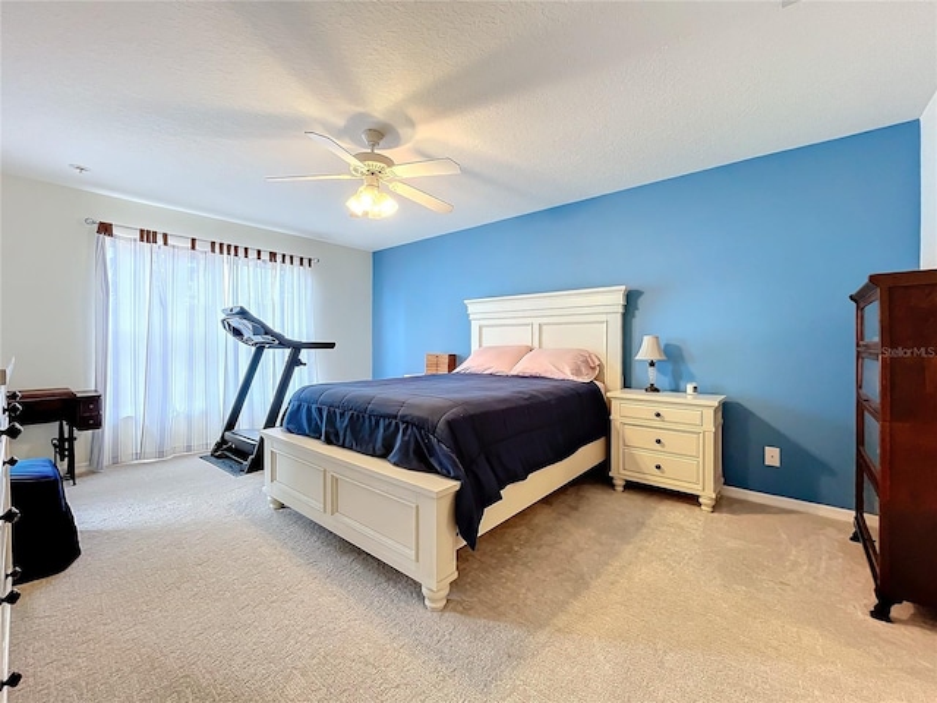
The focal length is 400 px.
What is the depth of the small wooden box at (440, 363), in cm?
468.4
